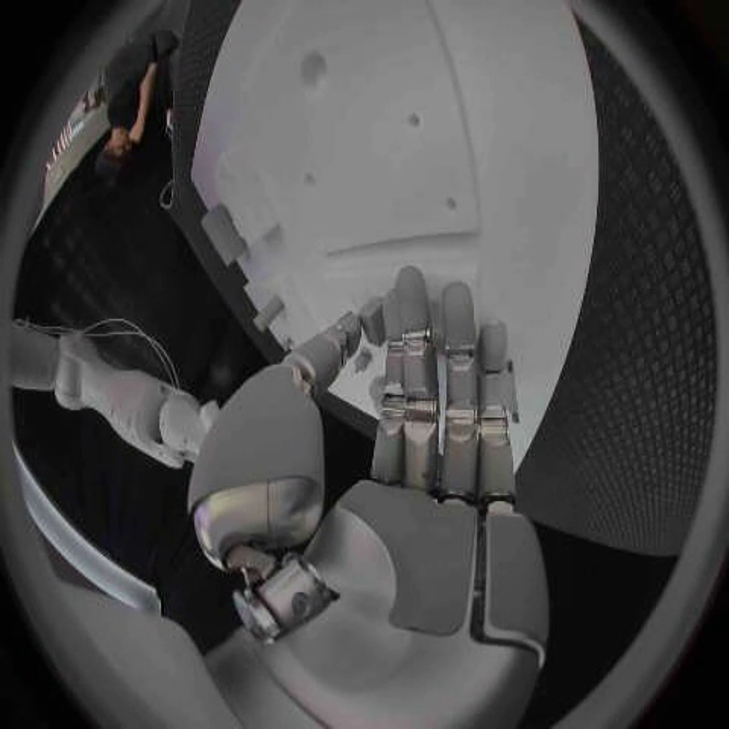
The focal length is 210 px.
(1) Need to know how much deeper the surface at <380, 263> is than the surface at <413, 219>.
A: 36 millimetres B: 21 millimetres
Solution: A
(2) Between the surface at <275, 167> and the surface at <347, 281>, what's the distance?
A: 86 millimetres B: 40 millimetres
Solution: A
(3) From the camera, how far is the surface at <239, 179>?
A: 116 millimetres B: 62 millimetres C: 404 millimetres D: 217 millimetres
Solution: A
(4) Find the distance between the surface at <457, 178> and the camera.
A: 64 millimetres B: 37 millimetres
Solution: A
